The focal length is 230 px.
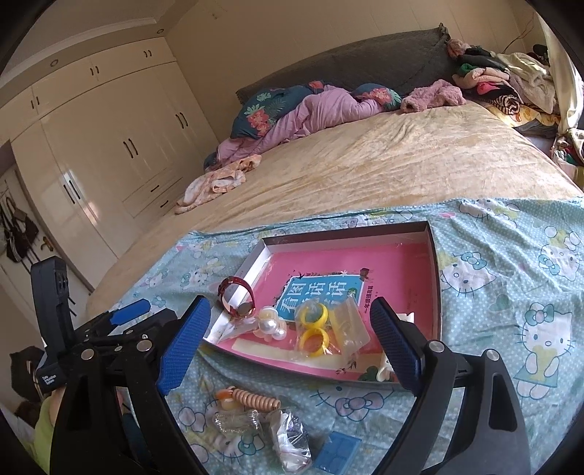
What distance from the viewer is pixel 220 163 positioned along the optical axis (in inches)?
54.12

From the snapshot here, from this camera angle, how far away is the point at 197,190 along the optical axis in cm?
109.8

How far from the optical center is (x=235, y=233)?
0.58 metres

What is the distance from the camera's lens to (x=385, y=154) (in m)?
0.61

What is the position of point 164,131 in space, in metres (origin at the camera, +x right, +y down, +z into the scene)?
(-1.446, -1.245, 2.060)

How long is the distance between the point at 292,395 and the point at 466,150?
709 millimetres

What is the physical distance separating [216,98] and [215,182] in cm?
200.4

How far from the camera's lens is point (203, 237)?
2.134 feet

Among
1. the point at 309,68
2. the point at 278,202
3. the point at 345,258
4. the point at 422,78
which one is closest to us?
the point at 345,258

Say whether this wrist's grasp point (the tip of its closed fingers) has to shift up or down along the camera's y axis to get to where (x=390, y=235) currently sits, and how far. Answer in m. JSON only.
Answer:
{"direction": "up", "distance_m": 0.044}

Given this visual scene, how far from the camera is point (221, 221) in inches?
27.48

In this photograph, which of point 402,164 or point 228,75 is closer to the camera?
point 402,164

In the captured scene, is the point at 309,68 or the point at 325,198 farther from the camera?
the point at 309,68

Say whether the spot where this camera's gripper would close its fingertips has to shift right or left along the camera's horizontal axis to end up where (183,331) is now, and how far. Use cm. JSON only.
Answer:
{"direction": "left", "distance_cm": 4.8}

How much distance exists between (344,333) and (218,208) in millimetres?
734

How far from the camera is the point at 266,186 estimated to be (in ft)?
2.62

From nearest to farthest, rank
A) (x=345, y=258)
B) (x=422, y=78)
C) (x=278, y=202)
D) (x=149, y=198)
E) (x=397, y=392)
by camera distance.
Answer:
(x=397, y=392) → (x=345, y=258) → (x=278, y=202) → (x=422, y=78) → (x=149, y=198)

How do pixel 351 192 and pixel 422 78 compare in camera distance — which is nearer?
pixel 351 192

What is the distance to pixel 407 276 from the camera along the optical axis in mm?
267

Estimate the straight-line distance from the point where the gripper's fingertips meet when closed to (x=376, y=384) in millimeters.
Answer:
117

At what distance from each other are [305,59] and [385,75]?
0.78 meters

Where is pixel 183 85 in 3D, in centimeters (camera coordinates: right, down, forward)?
(-140.7, -203.1, 218.1)

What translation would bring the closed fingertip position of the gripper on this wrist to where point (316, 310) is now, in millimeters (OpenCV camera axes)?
(32, 52, 143)

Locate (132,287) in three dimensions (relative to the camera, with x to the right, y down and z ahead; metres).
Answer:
(-0.507, 0.152, 0.581)

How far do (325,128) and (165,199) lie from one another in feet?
5.96

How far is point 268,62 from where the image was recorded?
1.77 meters

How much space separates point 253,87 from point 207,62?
2.816ft
